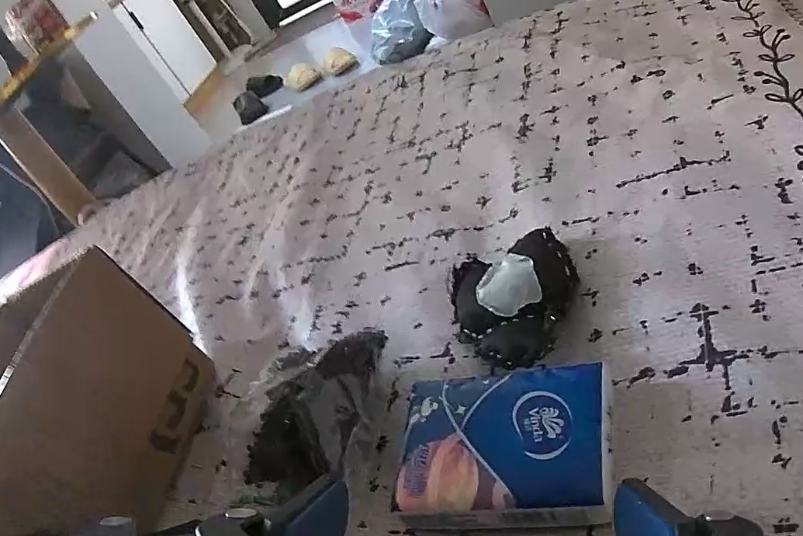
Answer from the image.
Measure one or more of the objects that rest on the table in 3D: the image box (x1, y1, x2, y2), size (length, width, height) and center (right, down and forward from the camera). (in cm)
- blue tissue pack: [392, 363, 612, 528], [6.8, 5.1, 1.9], [3.4, 5.9, 17.7] cm

